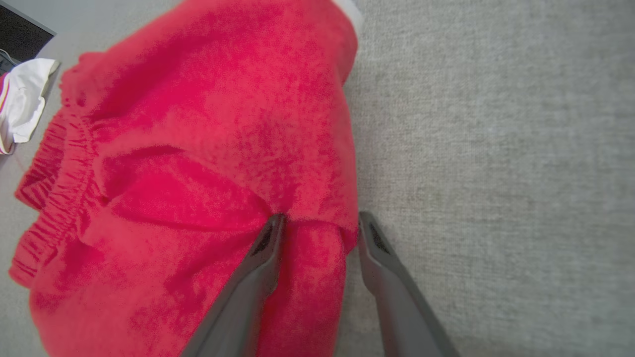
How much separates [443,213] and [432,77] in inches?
2.10

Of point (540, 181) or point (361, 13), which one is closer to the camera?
point (540, 181)

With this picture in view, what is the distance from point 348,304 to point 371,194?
0.132 ft

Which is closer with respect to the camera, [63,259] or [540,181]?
[540,181]

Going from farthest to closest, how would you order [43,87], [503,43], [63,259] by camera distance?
1. [43,87]
2. [63,259]
3. [503,43]

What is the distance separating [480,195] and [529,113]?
3.3 centimetres

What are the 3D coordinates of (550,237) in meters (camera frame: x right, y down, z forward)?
(0.069, 0.018, 0.069)

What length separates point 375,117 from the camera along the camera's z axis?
9.9cm

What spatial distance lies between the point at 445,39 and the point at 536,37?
1.22 inches

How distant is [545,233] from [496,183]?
1.9 centimetres

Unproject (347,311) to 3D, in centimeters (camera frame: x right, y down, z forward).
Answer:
(1.1, 4.7, 8.7)

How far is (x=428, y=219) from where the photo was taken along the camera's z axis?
8.2cm

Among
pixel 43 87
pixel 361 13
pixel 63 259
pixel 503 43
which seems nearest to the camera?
pixel 503 43

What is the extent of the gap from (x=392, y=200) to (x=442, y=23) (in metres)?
0.08

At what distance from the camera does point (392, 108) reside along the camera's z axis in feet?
0.32

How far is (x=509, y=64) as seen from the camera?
3.39 inches

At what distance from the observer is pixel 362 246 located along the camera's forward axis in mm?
82

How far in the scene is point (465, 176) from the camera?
8.2 cm

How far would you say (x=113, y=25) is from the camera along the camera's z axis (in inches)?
8.87

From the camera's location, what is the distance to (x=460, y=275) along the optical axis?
75 millimetres

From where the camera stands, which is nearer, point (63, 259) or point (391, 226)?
point (391, 226)

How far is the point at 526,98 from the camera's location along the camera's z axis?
0.266ft

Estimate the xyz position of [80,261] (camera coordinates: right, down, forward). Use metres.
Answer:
(-0.139, 0.049, 0.139)
